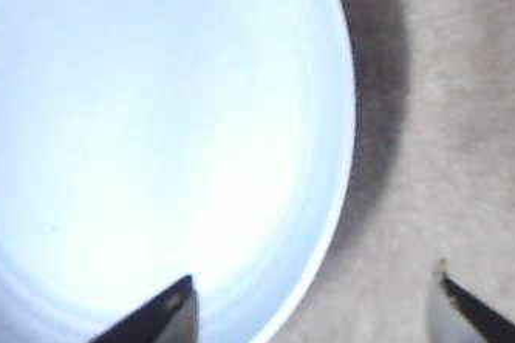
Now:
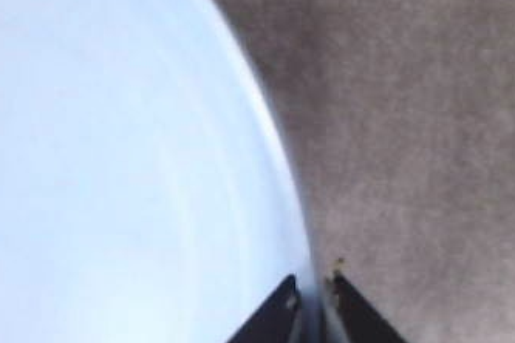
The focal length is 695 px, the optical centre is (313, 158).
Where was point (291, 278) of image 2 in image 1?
on the gripper
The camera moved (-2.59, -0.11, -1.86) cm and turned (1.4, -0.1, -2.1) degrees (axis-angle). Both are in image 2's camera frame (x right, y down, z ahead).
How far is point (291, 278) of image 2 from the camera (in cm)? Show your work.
In image 1: it moves with the camera, so can't triangulate
Depth by eye ≈ 12.5 cm
